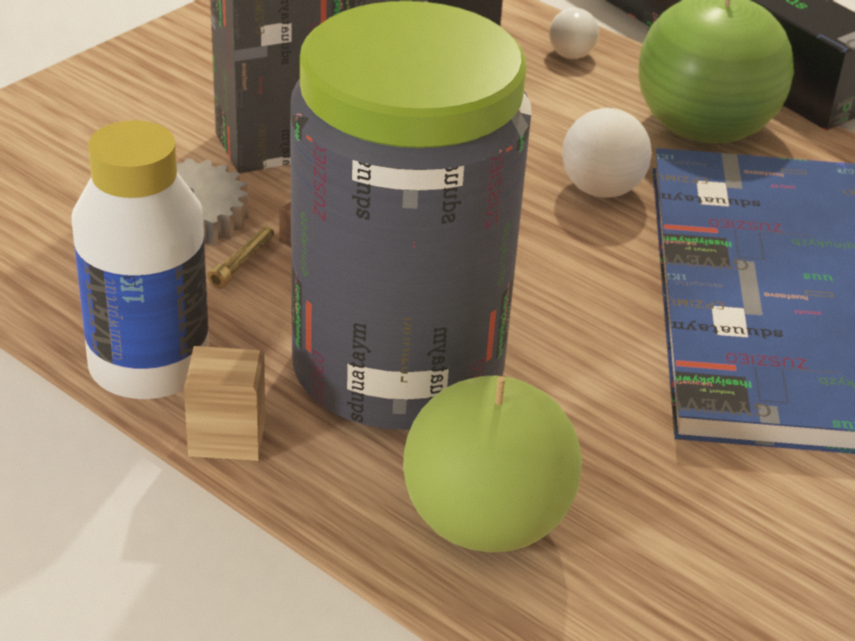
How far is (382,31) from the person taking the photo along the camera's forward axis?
538 millimetres

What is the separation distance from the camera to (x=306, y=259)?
0.554 m

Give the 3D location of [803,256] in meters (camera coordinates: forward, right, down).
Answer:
(0.667, 0.159, -0.027)

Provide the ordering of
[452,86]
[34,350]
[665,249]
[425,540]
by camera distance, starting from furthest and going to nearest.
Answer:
[665,249]
[34,350]
[425,540]
[452,86]

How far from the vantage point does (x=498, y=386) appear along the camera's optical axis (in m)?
0.514

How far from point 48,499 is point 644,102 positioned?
37.3 cm

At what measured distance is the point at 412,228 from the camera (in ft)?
1.715

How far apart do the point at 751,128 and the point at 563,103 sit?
0.097 metres

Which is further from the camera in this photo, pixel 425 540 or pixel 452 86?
pixel 425 540

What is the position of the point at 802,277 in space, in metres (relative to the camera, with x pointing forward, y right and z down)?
(0.655, 0.156, -0.018)

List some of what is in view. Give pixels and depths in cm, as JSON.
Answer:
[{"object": "jar", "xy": [404, 205], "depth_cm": 51.7}, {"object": "bolt", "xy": [230, 266], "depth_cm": 65.0}]

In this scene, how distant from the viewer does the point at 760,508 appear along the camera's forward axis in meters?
0.565

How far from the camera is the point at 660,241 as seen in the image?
0.689 m

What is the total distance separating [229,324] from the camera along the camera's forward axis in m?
0.632

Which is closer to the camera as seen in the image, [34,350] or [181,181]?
[181,181]

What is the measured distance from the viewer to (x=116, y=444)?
0.579 meters

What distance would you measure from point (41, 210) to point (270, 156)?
0.343 feet

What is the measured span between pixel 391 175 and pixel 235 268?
6.29 inches
